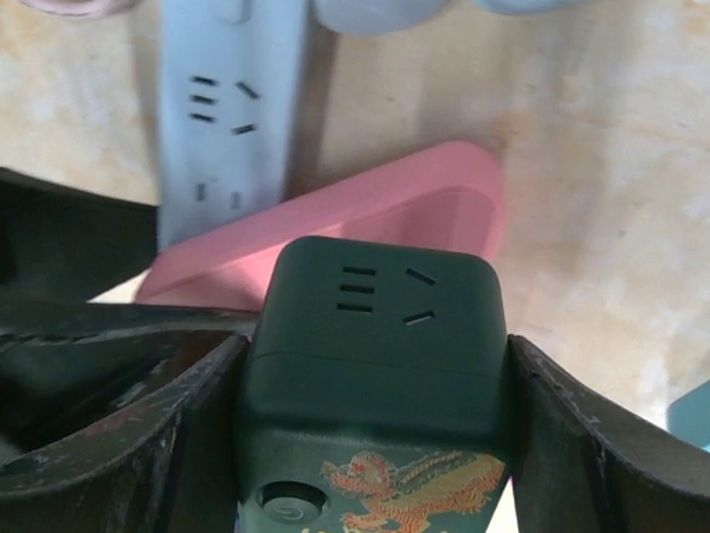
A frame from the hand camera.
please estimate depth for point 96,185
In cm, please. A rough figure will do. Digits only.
29
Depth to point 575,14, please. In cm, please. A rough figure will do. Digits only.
17
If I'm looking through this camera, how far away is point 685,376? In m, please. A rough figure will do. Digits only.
0.20
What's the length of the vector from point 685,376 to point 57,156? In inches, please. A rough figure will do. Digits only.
11
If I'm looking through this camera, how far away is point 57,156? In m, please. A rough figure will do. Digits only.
0.30
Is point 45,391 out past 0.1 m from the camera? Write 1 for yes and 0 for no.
1
